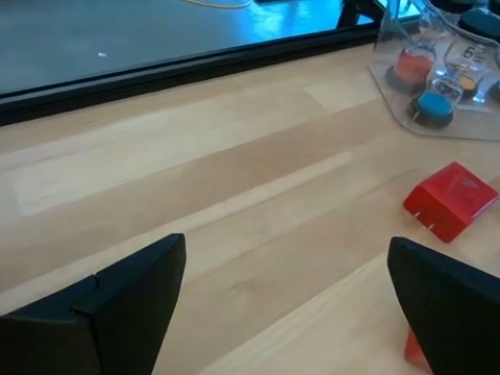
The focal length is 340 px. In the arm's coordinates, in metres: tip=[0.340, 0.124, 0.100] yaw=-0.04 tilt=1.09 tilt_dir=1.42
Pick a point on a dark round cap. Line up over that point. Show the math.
Dark round cap: at (481, 24)
Going straight down, the gripper lands at: (234, 351)
Error right in the picture ~ 0.196 m
Error up in the picture ~ 0.253 m
Picture right, in the arm's axes = (cos(yaw), sin(yaw)) = (cos(-0.04), sin(-0.04)) = (0.999, -0.040)
Picture up, in the arm's axes = (-sin(yaw), cos(yaw)) = (0.040, 0.999)
Move = error right * picture right + error up * picture up = 0.196 * (0.999, -0.040) + 0.253 * (0.040, 0.999) = (0.206, 0.245) m
New position = tip + move = (0.340, 0.124) + (0.206, 0.245) = (0.546, 0.369) m
Distance to move = sqrt(0.206**2 + 0.245**2) = 0.320 m
Lined up to begin with (within 0.02 m)? 0.320 >= 0.02, so no
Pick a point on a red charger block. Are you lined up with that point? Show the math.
Red charger block: at (453, 196)
Going straight down, the gripper lands at: (234, 351)
Error right in the picture ~ 0.160 m
Error up in the picture ~ 0.110 m
Picture right, in the arm's axes = (cos(yaw), sin(yaw)) = (cos(-0.04), sin(-0.04)) = (0.999, -0.040)
Picture up, in the arm's axes = (-sin(yaw), cos(yaw)) = (0.040, 0.999)
Move = error right * picture right + error up * picture up = 0.160 * (0.999, -0.040) + 0.110 * (0.040, 0.999) = (0.164, 0.103) m
New position = tip + move = (0.340, 0.124) + (0.164, 0.103) = (0.504, 0.227) m
Distance to move = sqrt(0.164**2 + 0.103**2) = 0.194 m
Lined up (within 0.02 m)? 0.194 >= 0.02, so no
